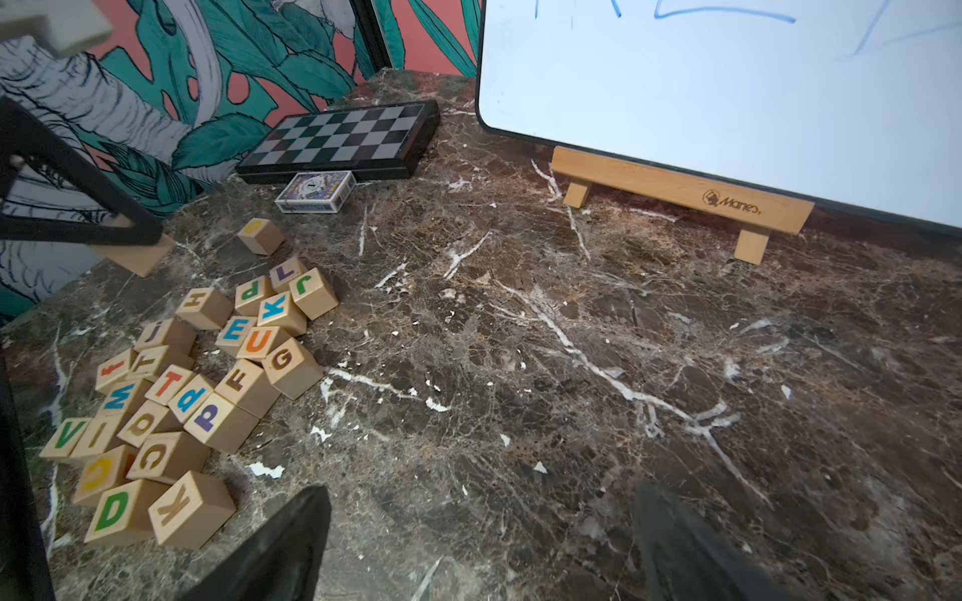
<question>teleop check: sideways distance from claw to the letter block near (192, 510)? Use cm.</question>
<answer>18.4 cm left.</answer>
<question>Give the distance from the end effector fingertips to the wooden easel near (766, 211). Use cm.</question>
<answer>~28.0 cm.</answer>
